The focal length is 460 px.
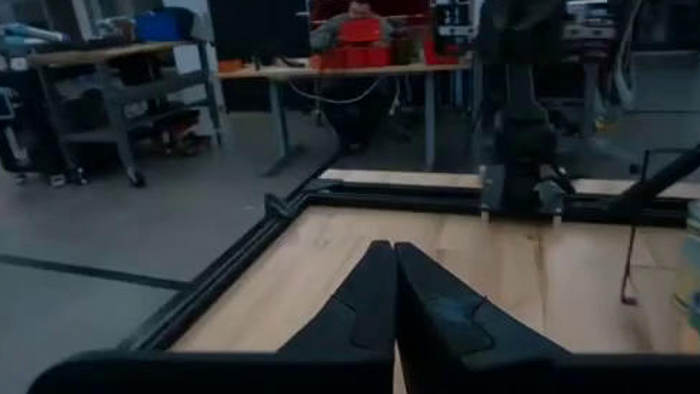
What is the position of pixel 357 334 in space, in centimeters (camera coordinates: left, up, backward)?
(-0.1, -1.9, -6.3)

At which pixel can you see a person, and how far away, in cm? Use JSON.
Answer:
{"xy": [360, 9], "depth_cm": 302.9}

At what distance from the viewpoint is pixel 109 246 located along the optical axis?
2.510 meters

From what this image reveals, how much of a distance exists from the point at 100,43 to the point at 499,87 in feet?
11.632

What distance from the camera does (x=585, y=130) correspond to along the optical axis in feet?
9.605

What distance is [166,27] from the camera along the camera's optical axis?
3.488 m

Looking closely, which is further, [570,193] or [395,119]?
[395,119]

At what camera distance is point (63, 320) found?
6.360 feet

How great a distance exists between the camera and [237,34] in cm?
432.1

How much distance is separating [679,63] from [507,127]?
193.25 inches

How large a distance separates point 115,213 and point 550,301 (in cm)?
294.3

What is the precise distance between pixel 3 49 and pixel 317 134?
2.428 meters

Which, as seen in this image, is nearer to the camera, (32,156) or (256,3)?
(32,156)

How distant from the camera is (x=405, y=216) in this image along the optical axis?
76.1 centimetres

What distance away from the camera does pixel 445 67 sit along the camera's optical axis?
8.543 ft

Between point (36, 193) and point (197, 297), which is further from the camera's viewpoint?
point (36, 193)

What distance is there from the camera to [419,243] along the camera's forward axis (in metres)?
0.675

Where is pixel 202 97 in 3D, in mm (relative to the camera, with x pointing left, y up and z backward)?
(1280, 862, -4015)
